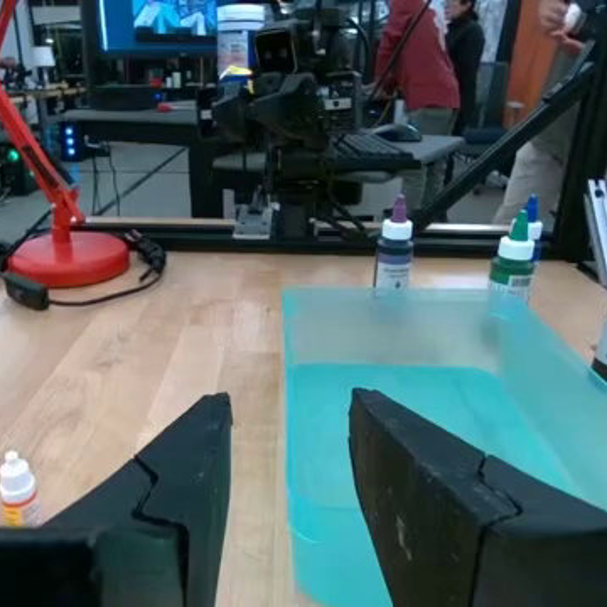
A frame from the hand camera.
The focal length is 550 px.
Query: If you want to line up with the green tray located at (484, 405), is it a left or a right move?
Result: right
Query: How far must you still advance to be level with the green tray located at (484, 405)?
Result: 25.9 cm
